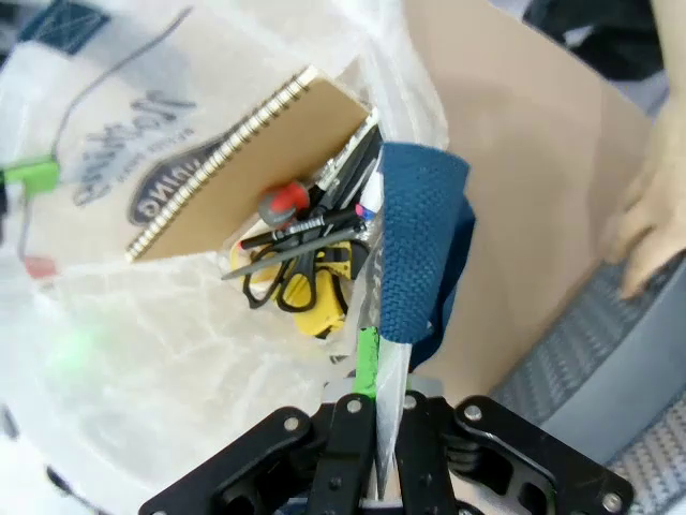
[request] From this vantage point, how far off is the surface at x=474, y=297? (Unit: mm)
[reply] 362
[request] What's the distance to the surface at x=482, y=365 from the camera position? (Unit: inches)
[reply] 14.8
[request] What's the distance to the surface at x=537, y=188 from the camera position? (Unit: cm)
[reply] 32.2
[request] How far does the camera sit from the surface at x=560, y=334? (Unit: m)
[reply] 0.317
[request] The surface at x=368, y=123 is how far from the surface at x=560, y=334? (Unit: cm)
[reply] 25.4
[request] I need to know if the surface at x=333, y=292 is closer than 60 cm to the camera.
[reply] yes
